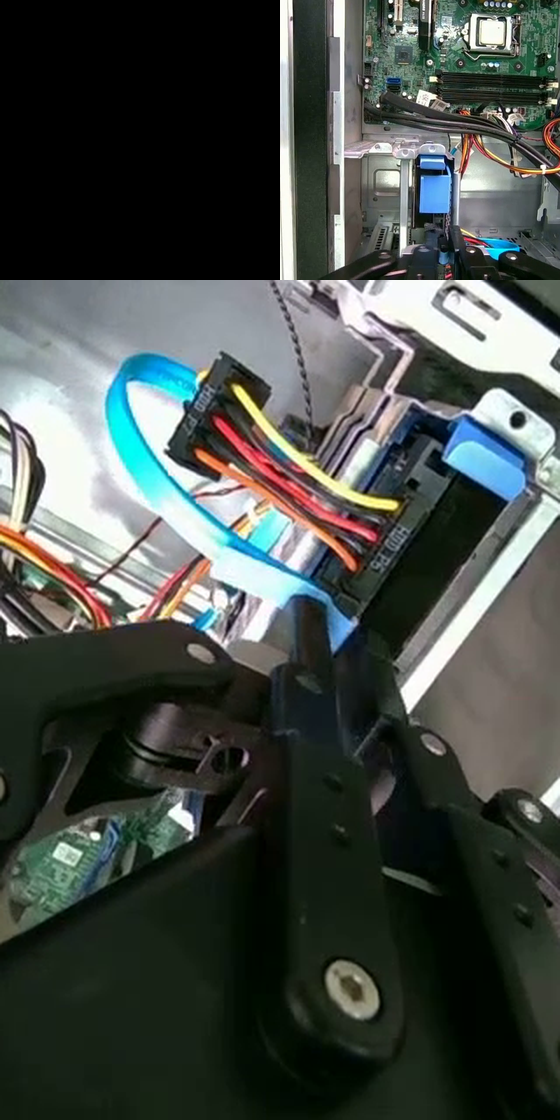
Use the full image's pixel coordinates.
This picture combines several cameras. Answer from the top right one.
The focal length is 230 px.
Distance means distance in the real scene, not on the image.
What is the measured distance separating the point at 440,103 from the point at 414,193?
0.342 feet

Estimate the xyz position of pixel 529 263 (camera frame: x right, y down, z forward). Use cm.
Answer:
(4.6, 5.2, 9.4)

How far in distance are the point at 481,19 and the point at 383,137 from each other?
7.62 inches

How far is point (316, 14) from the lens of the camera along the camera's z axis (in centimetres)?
13.1

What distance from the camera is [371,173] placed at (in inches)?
12.15

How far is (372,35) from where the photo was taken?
28.4cm

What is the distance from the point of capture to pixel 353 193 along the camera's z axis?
0.877 feet

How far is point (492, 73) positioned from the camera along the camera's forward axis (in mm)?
289

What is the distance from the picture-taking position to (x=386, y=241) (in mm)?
261

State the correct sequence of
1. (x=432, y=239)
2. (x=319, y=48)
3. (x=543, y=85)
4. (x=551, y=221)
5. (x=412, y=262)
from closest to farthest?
1. (x=412, y=262)
2. (x=319, y=48)
3. (x=432, y=239)
4. (x=551, y=221)
5. (x=543, y=85)

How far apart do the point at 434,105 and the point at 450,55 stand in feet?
0.297

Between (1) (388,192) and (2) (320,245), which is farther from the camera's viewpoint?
(1) (388,192)

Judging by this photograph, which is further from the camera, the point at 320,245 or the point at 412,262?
the point at 320,245

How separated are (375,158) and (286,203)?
0.450 ft

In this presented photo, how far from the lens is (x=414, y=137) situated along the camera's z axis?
30.5 cm

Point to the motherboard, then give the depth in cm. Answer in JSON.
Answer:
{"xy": [475, 53], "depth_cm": 28.7}

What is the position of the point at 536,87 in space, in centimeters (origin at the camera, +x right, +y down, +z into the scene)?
(14.8, -6.7, 28.6)

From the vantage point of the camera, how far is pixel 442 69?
28.8cm
